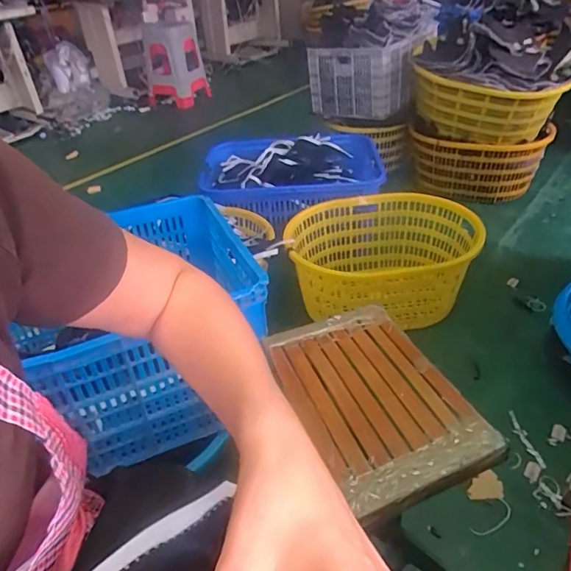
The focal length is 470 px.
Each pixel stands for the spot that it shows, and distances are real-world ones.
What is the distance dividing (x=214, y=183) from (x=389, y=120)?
92.6 cm

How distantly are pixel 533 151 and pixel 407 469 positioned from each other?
1861 mm

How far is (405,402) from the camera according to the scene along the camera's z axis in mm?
695

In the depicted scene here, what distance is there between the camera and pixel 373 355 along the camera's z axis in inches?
30.53

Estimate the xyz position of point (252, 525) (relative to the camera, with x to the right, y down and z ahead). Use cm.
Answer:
(-1.5, 10.9, 21.4)

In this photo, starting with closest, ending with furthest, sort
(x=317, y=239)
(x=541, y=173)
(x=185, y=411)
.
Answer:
(x=185, y=411)
(x=317, y=239)
(x=541, y=173)

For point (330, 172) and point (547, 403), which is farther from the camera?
point (330, 172)

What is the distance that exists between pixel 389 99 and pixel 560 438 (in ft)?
5.038

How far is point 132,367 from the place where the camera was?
0.743 m

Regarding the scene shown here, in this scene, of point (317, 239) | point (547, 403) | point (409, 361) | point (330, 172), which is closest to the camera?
point (409, 361)

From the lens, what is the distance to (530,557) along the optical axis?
3.173ft

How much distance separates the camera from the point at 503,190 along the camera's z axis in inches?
84.93

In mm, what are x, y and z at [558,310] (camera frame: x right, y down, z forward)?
(762, 69, 1310)

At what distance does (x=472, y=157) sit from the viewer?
2050 mm

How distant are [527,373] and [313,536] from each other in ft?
4.460

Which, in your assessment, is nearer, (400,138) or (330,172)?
(330,172)

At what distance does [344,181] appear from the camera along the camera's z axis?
181.2 cm

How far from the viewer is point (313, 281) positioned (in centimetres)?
146.7

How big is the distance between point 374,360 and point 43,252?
59.7cm

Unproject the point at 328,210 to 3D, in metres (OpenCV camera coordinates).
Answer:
(0.150, -0.264, 1.641)

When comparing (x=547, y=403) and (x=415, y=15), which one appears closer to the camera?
(x=547, y=403)

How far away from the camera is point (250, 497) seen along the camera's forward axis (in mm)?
224

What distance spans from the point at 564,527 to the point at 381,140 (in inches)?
70.17
